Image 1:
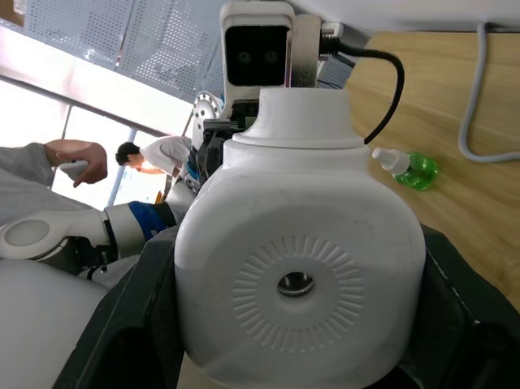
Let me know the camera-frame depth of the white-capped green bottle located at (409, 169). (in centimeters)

36.9 cm

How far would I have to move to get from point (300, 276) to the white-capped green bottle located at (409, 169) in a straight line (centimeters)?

34.5 cm

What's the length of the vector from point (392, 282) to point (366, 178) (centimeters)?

2.3 cm

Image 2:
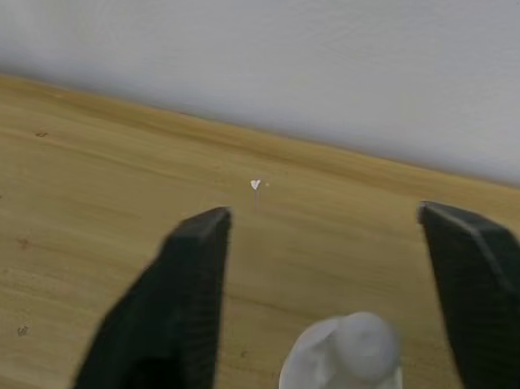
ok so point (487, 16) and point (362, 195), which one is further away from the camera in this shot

point (362, 195)

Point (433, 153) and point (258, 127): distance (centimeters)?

7.7 cm

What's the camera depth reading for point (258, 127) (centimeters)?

20.1 cm

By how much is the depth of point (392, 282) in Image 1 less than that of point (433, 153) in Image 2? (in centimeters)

11.1 cm

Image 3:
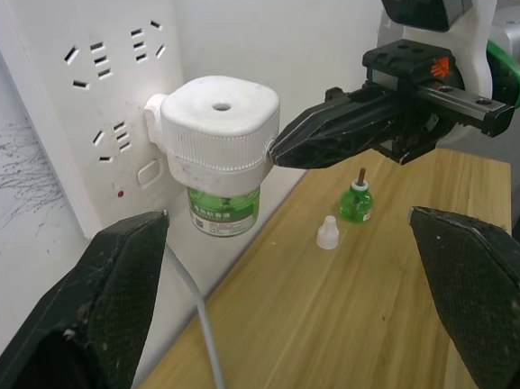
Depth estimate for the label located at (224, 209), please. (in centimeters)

20.6 cm

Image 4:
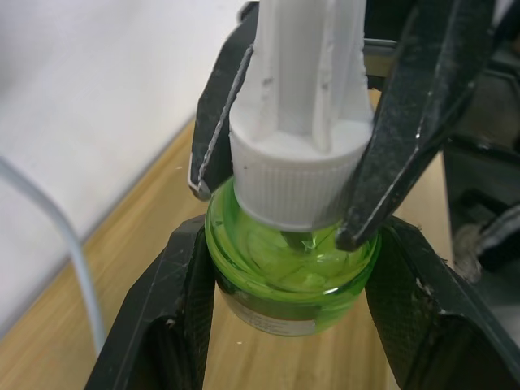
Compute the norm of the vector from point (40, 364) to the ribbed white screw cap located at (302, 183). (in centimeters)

22.9 cm

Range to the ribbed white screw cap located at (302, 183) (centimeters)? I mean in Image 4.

5.3 cm

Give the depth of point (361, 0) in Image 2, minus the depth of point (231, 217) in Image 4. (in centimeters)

7.2 cm

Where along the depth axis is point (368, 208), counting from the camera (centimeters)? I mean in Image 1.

6.5 cm

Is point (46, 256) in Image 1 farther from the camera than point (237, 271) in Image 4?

yes

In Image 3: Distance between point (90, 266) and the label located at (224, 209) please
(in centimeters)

13.9 cm

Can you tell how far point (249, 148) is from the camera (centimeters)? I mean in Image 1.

7.1 cm

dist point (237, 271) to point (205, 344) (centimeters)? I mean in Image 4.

1.7 cm

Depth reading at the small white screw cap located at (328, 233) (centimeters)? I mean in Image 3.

43.9 cm

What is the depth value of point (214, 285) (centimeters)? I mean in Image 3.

41.4 cm

